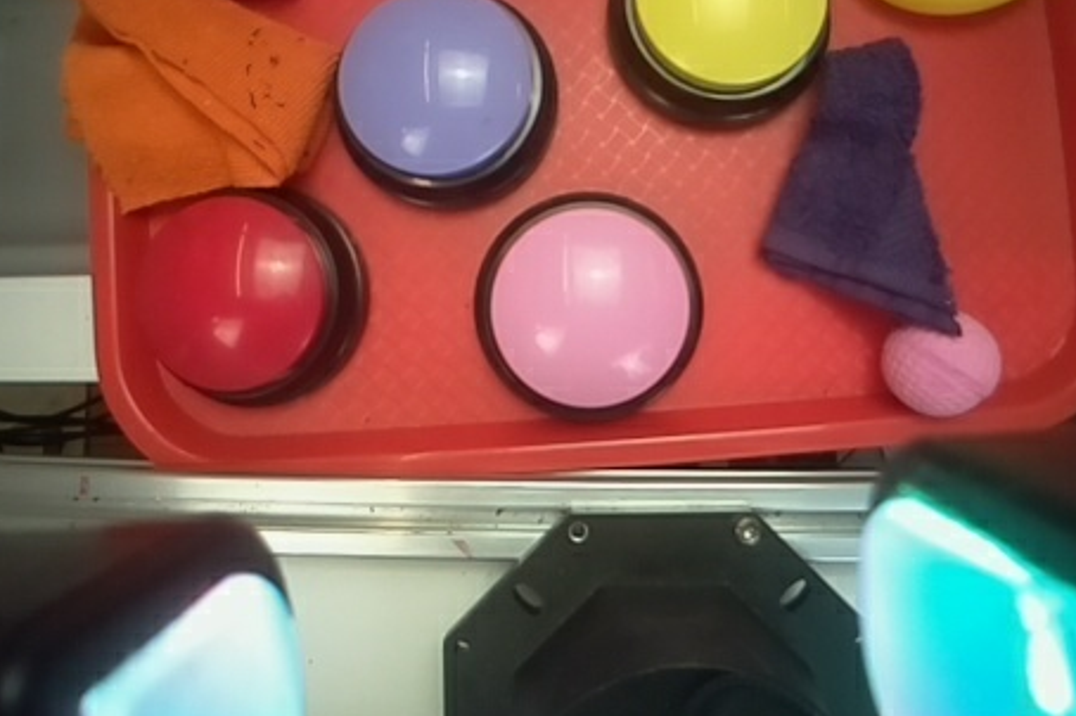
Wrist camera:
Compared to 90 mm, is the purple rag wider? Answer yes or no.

no

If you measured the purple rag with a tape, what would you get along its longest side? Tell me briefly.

91 mm or so.

